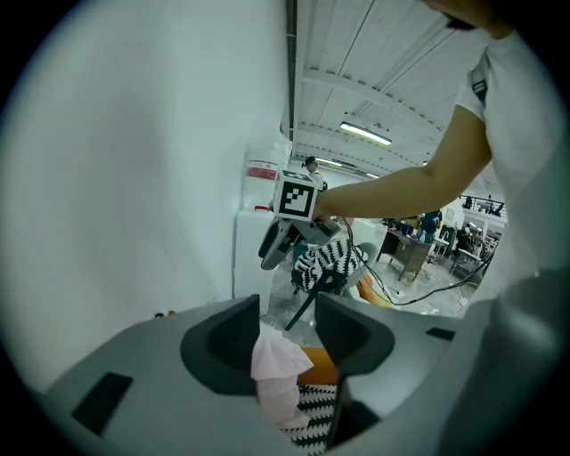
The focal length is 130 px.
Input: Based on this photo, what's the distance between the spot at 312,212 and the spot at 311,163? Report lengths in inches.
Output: 86.4 in
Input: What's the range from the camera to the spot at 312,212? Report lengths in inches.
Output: 8.7 in
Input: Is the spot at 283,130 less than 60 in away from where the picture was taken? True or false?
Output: false
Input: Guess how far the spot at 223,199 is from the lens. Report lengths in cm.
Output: 64.5 cm
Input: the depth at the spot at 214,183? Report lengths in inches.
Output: 20.6 in
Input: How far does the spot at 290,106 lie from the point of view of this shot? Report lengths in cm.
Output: 218.1 cm
